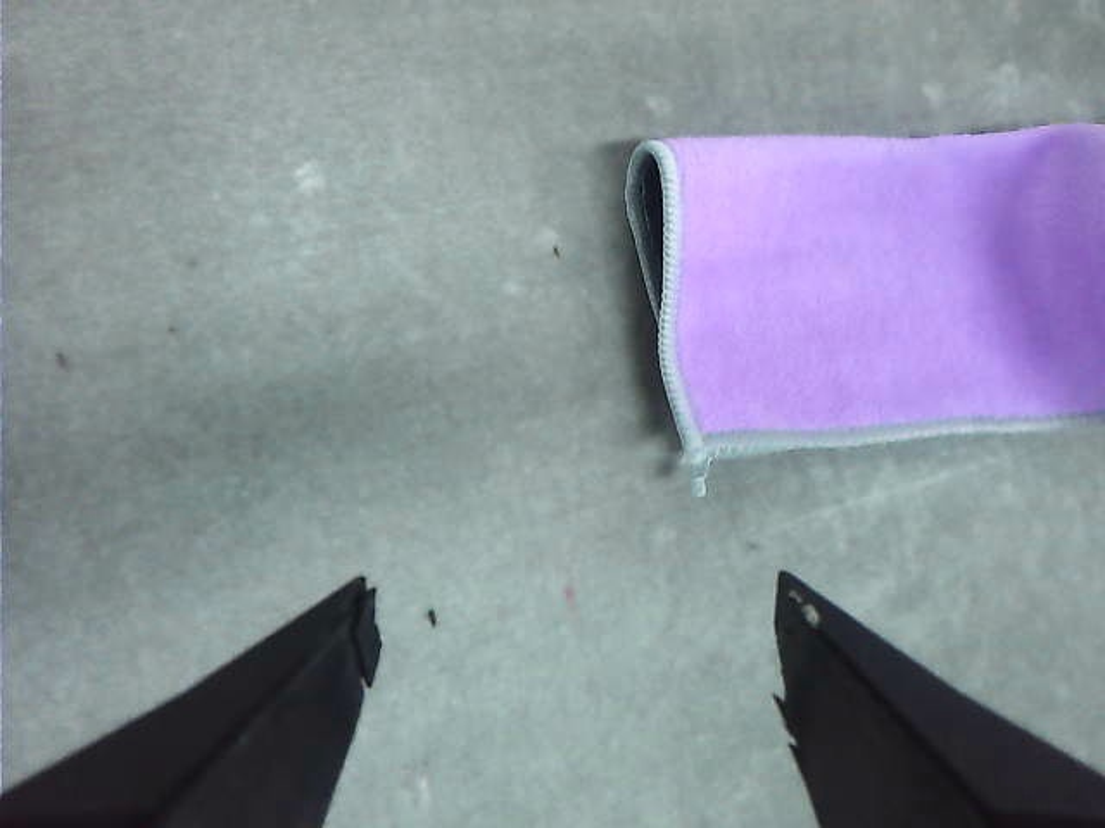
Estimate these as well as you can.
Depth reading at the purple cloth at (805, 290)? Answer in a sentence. The picture puts the purple cloth at (805, 290) at a depth of 11.2 inches.
